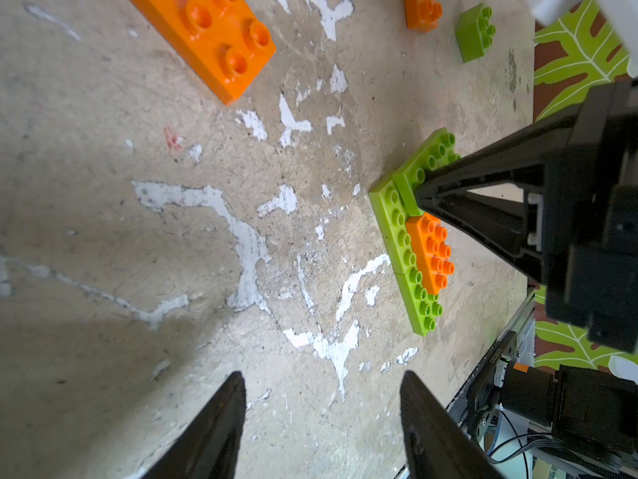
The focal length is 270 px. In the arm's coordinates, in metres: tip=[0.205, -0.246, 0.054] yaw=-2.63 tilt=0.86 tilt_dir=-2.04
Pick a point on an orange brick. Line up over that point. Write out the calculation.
Orange brick: at (433, 253)
Spot straight below the gripper: (260, 347)
Error right in the picture: about 0.128 m
Error up in the picture: about 0.035 m
Picture right, in the arm's axes = (cos(yaw), sin(yaw)) = (cos(-2.63), sin(-2.63)) = (-0.872, -0.490)
Picture up, in the arm's axes = (-sin(yaw), cos(yaw)) = (0.490, -0.872)
Move = error right * picture right + error up * picture up = 0.128 * (-0.872, -0.490) + 0.035 * (0.490, -0.872) = (-0.094, -0.093) m
New position = tip + move = (0.205, -0.246) + (-0.094, -0.093) = (0.111, -0.339) m
Length of the move = sqrt((-0.094)^2 + (-0.093)^2) = 0.132 m
Already lined up (within 0.02 m)? 0.132 >= 0.02, so no
